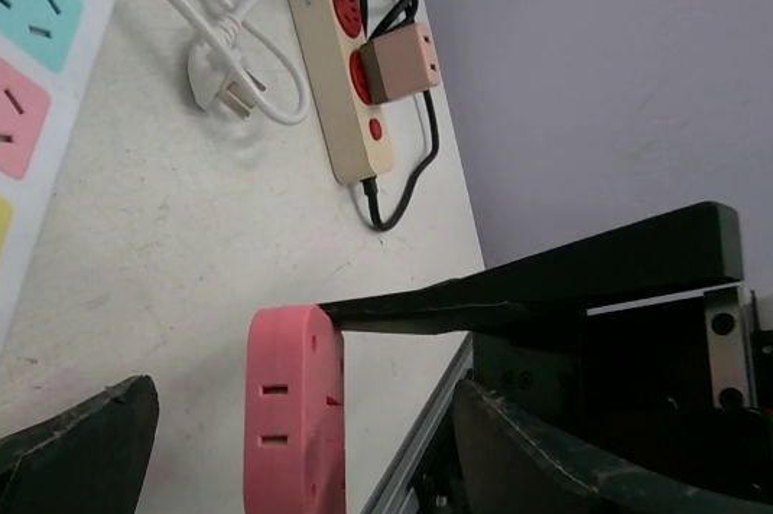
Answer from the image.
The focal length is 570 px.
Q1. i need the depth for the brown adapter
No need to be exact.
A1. 37 centimeters

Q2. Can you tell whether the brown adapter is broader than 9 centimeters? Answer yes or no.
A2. no

